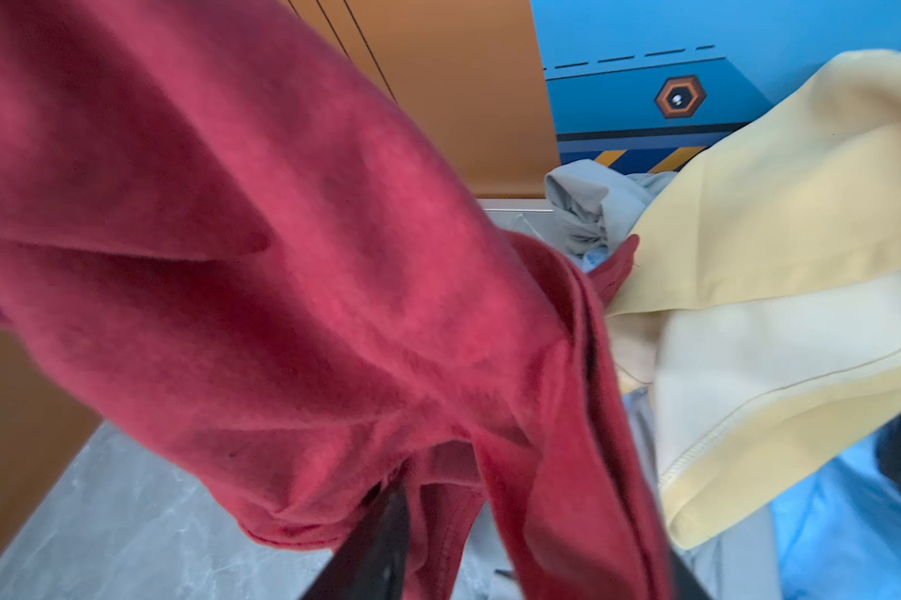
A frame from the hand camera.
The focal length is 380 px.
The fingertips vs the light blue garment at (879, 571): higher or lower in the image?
higher
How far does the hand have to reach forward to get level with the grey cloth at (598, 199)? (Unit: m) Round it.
0.26
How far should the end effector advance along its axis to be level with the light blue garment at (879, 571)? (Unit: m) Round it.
0.06
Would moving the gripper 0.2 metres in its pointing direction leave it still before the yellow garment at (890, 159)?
no
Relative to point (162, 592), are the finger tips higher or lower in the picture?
higher
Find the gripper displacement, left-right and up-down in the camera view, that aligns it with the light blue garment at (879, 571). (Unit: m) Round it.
0.22 right, 0.15 down
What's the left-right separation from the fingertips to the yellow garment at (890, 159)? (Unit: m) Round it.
0.19 right
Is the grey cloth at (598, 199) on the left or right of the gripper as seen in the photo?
right
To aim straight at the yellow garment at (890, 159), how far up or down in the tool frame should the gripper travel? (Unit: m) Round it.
0.05 up
